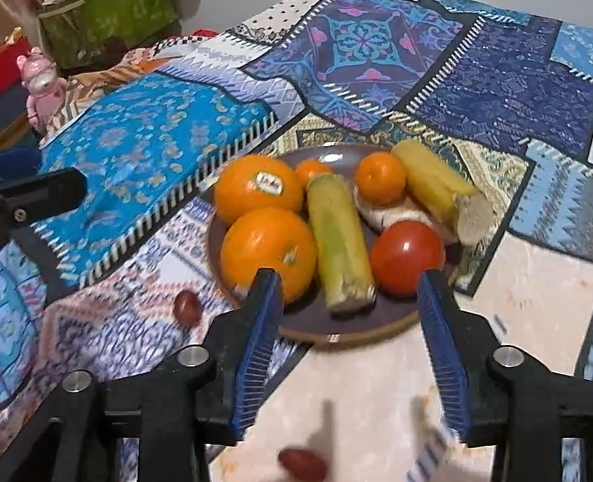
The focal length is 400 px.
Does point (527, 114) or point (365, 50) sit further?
point (365, 50)

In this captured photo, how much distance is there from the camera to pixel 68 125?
41.7 centimetres

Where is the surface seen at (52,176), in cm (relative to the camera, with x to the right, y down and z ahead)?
(-10.4, -2.3, 14.4)

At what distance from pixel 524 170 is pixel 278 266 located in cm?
26.1

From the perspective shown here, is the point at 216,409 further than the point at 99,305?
No

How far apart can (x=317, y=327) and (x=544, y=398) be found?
197 millimetres

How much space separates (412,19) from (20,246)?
1.881 feet

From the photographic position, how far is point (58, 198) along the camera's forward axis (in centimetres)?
14.9

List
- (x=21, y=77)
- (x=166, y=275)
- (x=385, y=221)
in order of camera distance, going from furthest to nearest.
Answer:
1. (x=21, y=77)
2. (x=166, y=275)
3. (x=385, y=221)

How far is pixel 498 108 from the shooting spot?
384 mm

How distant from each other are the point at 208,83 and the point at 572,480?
501 mm

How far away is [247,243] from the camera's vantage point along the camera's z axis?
24.0cm

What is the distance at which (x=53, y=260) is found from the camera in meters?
0.34

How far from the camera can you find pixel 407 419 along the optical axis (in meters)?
0.21

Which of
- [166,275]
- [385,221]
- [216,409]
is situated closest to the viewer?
[216,409]

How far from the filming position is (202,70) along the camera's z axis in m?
0.47

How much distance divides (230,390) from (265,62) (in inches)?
18.07

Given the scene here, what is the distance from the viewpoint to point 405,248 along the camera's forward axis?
23.6 cm

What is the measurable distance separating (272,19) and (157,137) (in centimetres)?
27.3

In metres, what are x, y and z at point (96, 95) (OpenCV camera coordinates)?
(-0.463, -0.308, 0.781)

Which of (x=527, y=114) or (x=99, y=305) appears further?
(x=527, y=114)

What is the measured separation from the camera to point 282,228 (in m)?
0.24

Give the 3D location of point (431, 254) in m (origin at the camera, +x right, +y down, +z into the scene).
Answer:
(0.081, 0.009, 0.233)
